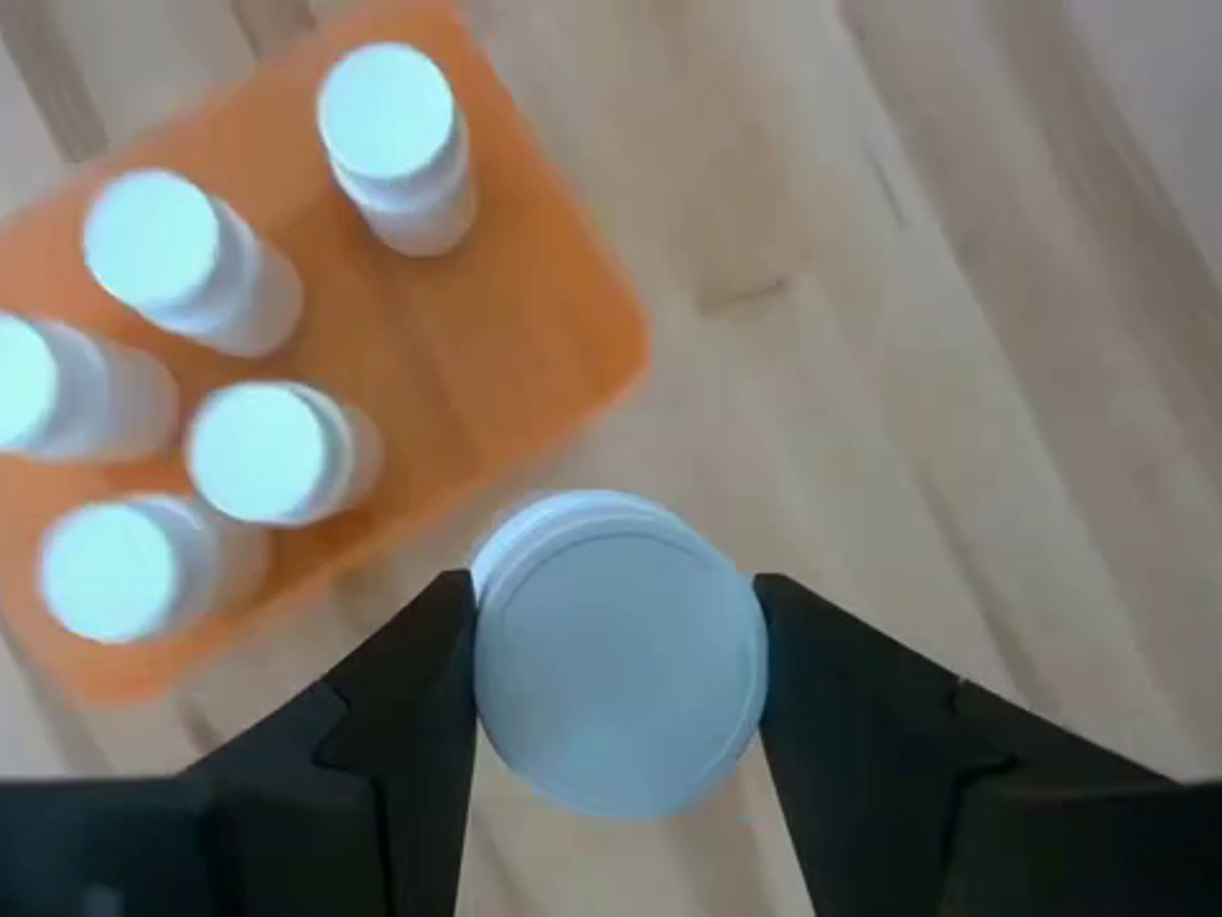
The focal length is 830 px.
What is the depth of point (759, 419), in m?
0.285
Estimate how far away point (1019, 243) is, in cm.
28.6
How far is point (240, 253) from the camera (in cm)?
22.4
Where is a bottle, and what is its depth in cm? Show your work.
Location: (393, 131)
Endpoints: (334, 175), (465, 127)
Size in pixels = sqrt((465 - 334)^2 + (175 - 127)^2) = 140 px
Physical size ≈ 3.7 cm
Depth = focal length * physical size / size in pixels = 830 * 3.7 / 140 = 21.9 cm
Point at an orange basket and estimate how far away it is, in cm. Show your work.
Location: (477, 345)
Endpoints: (128, 150), (377, 550)
Size in pixels = sqrt((377 - 128)^2 + (550 - 150)^2) = 471 px
Physical size ≈ 16.5 cm
Depth = focal length * physical size / size in pixels = 830 * 16.5 / 471 = 29.1 cm
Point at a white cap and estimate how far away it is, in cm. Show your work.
Location: (151, 220)
Endpoints: (152, 171), (152, 309)
Size in pixels = 309 - 171 = 138 px
Physical size ≈ 3.6 cm
Depth = focal length * physical size / size in pixels = 830 * 3.6 / 138 = 21.7 cm
